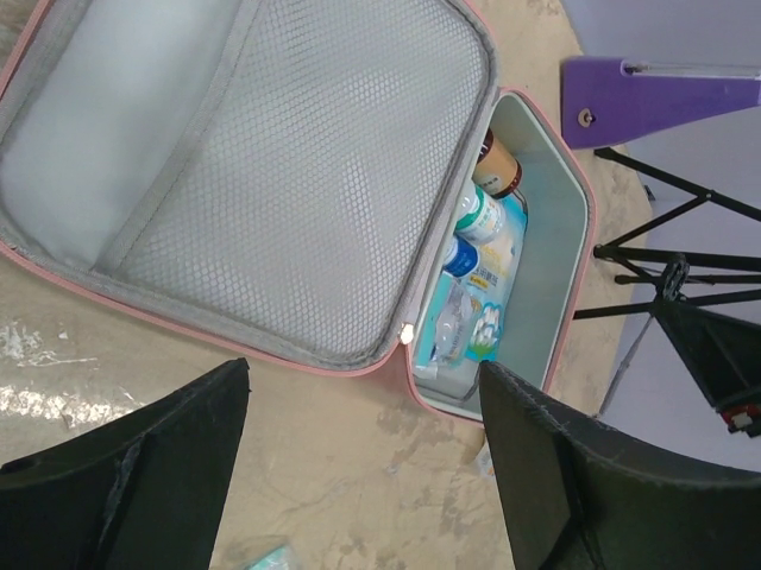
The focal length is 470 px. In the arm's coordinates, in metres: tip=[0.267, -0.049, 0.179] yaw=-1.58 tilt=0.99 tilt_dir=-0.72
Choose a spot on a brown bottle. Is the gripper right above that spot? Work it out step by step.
Brown bottle: pixel (497, 172)
Where the gripper would land: (197, 309)
Error right in the picture: about 0.270 m
Error up in the picture: about 0.086 m
Picture right, in the arm's axes = (cos(yaw), sin(yaw)) = (cos(-1.58), sin(-1.58)) = (-0.009, -1.000)
Picture up, in the arm's axes = (-sin(yaw), cos(yaw)) = (1.000, -0.009)
Move = error right * picture right + error up * picture up = 0.270 * (-0.009, -1.000) + 0.086 * (1.000, -0.009) = (0.084, -0.271) m
New position = tip + move = (0.267, -0.049) + (0.084, -0.271) = (0.351, -0.320) m
Length of the move = sqrt(0.084^2 + (-0.271)^2) = 0.284 m
Lined up (within 0.02 m)? 0.284 >= 0.02, so no
